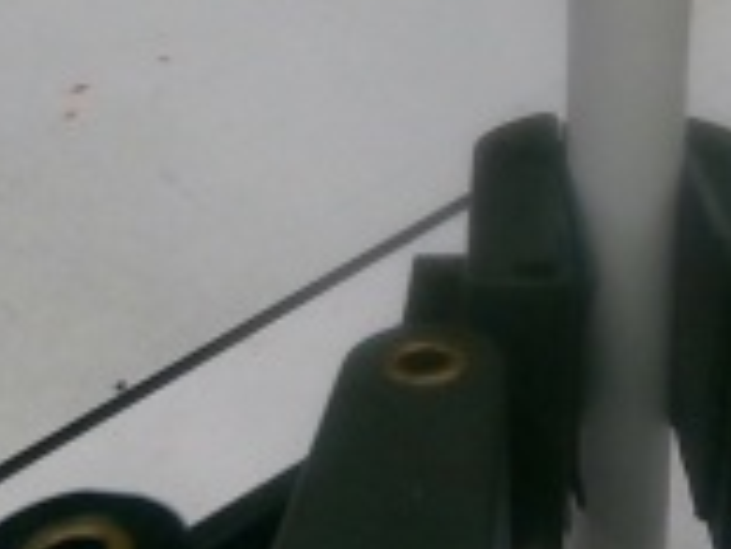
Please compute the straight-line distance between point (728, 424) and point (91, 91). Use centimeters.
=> Around 22cm.
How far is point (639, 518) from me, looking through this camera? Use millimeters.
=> Around 99mm.
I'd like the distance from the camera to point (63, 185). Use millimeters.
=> Around 241mm.
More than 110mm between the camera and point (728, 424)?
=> No.
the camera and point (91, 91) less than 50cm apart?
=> Yes.
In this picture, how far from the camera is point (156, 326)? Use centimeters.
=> Around 21cm.
